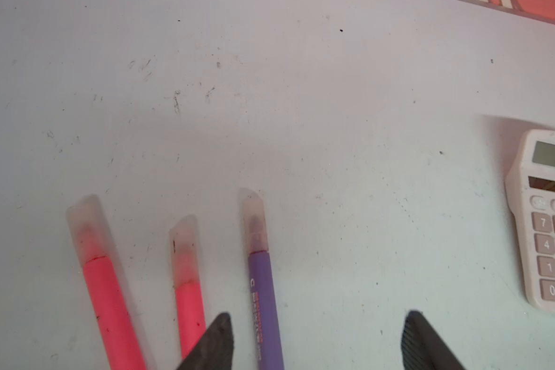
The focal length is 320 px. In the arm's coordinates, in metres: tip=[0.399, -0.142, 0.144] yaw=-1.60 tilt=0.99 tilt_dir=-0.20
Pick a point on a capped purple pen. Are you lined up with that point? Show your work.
Capped purple pen: pixel (267, 329)
Going straight down, the gripper lands at: (266, 337)
Offset right in the image ≈ 0.000 m
Offset up in the image ≈ 0.004 m
Image right, in the arm's axes = (cos(yaw), sin(yaw)) = (cos(-1.60), sin(-1.60)) = (-0.029, -1.000)
Image up, in the arm's axes = (-sin(yaw), cos(yaw)) = (1.000, -0.029)
Move = offset right · image right + offset up · image up = 0.000 · (-0.029, -1.000) + 0.004 · (1.000, -0.029) = (0.004, 0.000) m
New position = tip + move = (0.399, -0.142) + (0.004, 0.000) = (0.403, -0.142) m
Length of the move = √(0.004² + 0.000²) = 0.004 m
Lined up (within 0.02 m)? 0.004 < 0.02, so yes
